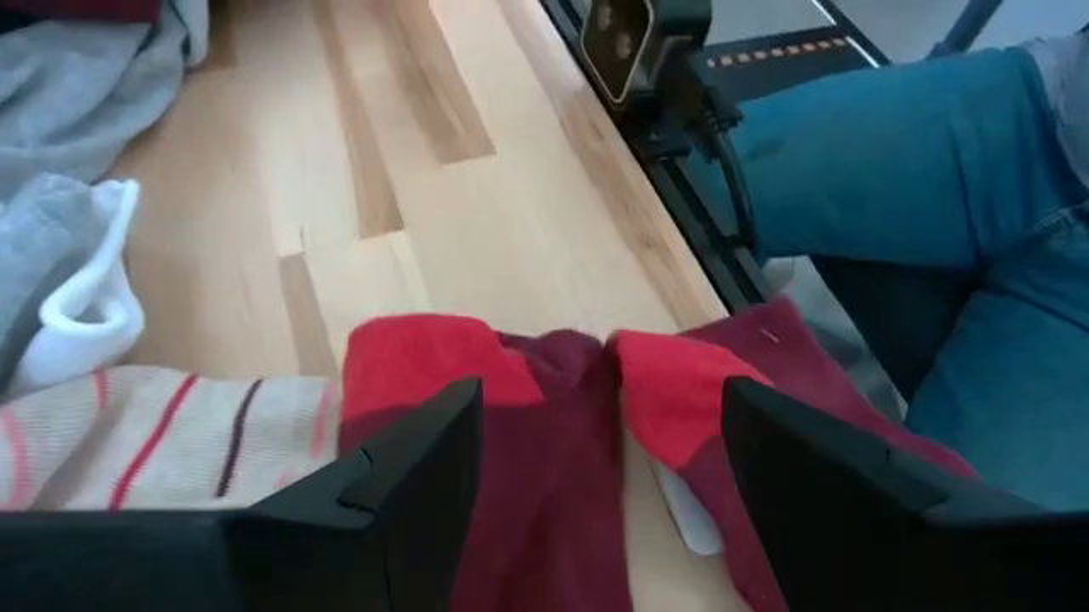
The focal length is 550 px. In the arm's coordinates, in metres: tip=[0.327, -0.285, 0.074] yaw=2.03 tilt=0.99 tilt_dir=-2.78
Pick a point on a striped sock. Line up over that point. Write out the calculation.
Striped sock: pixel (155, 432)
Going straight down, the gripper lands at: (569, 472)
Offset right in the image: about -0.106 m
Offset up in the image: about 0.008 m
Image right, in the arm's axes = (cos(yaw), sin(yaw)) = (cos(2.03), sin(2.03)) = (-0.443, 0.896)
Image up, in the arm's axes = (-sin(yaw), cos(yaw)) = (-0.896, -0.443)
Move = offset right * image right + offset up * image up = -0.106 * (-0.443, 0.896) + 0.008 * (-0.896, -0.443) = (0.040, -0.099) m
Target = tip + move = (0.327, -0.285) + (0.040, -0.099) = (0.367, -0.384) m
Distance to move = sqrt(0.040^2 + (-0.099)^2) = 0.107 m
Lined up to begin with (within 0.02 m)? 0.107 >= 0.02, so no
